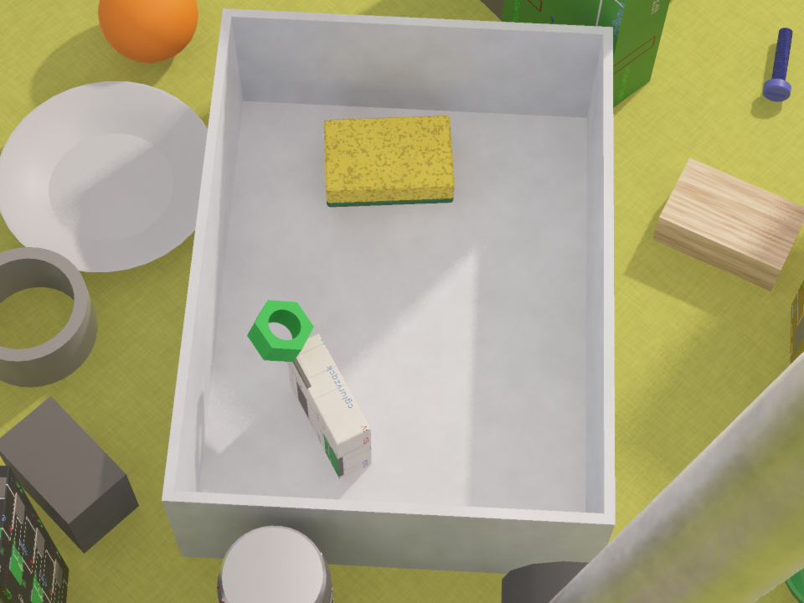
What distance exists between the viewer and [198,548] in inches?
46.57

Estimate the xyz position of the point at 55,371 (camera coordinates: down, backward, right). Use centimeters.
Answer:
(5.3, -124.9, -26.1)

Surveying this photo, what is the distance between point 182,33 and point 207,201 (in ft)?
0.71

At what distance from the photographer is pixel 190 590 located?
1191 millimetres

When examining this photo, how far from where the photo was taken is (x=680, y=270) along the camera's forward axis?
4.299 feet

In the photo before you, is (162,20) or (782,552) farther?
(162,20)

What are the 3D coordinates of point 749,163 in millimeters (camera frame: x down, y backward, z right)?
(-113, -1355, 284)

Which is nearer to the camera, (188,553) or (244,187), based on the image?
(188,553)

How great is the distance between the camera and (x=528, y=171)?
1.35 m

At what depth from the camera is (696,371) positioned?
1.27 meters

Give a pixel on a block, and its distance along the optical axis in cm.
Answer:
(729,224), 128.8 cm

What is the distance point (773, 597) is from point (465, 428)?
25.5cm

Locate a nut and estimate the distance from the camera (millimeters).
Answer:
(286, 317), 1195 millimeters

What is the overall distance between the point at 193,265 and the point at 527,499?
29.9cm

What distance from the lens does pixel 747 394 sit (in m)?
1.26

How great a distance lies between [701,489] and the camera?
0.71 meters

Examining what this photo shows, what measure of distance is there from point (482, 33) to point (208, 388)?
13.51 inches

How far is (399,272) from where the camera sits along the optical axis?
1304 millimetres
